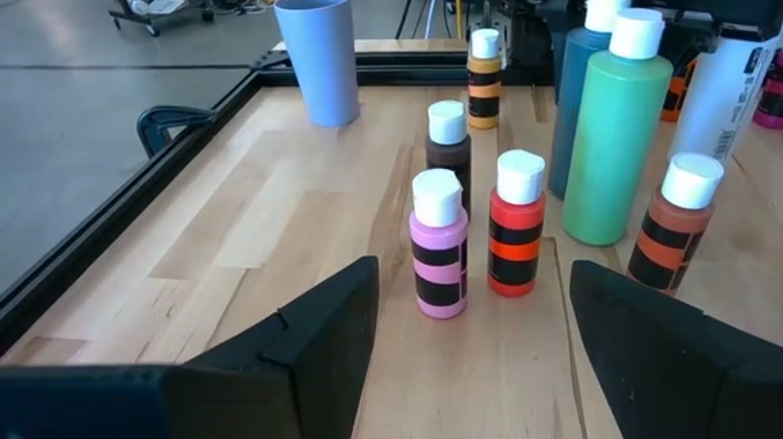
### Euclidean distance to the gripper's fingertips: which is smaller, that of the dark bottle at (449, 142) or that of the white cap at (521, 164)? Name the object.
1: the dark bottle
2: the white cap
2

### which direction does the green paint bottle at (629, 73) have to move sideways to be centered in the pic?
1: left
2: right
1

### Relative to where the dark bottle at (449, 142) is in the frame, is the green paint bottle at (629, 73) up or down?
1: down
2: up
2

